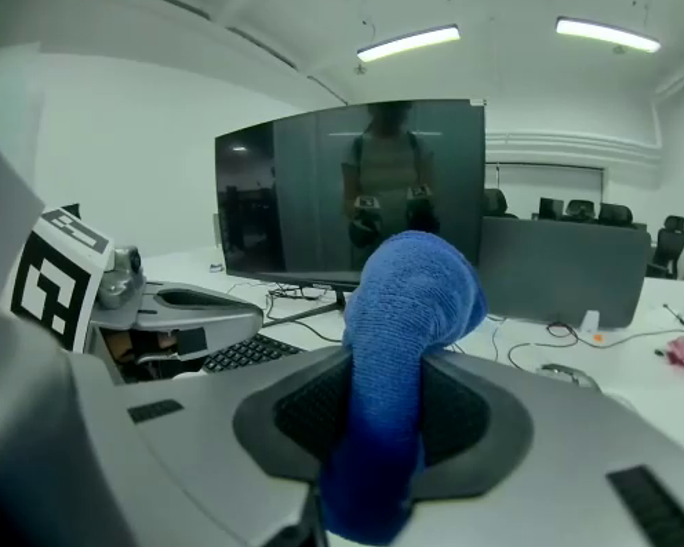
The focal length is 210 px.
> From where this photo was taken, how far away is the keyboard? [inches]
Don't guess: give skip if it isn't shown.
~14.5 inches
> Identify whichever of pixel 430,91 and the cloth at 403,303 lies farther from the camera. Don't guess: give skip if it isn't shown.
pixel 430,91
